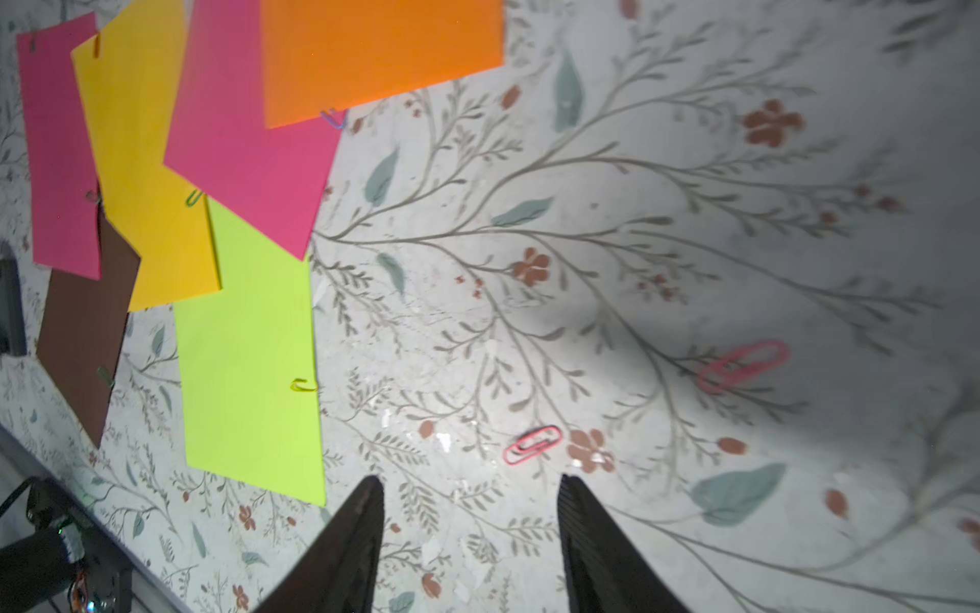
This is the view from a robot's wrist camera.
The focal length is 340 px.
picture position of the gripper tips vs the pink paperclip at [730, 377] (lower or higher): lower
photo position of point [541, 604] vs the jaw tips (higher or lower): lower
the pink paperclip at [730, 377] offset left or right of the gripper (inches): right by 3.5
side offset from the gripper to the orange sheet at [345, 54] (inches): left by 2.7
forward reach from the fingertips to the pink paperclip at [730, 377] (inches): 1.4
